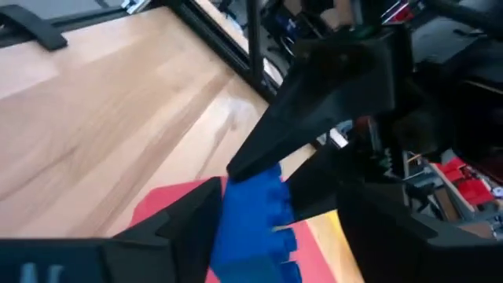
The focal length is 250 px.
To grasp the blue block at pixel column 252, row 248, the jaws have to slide left.
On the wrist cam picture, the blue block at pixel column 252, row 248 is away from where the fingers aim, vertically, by 8 millimetres down.
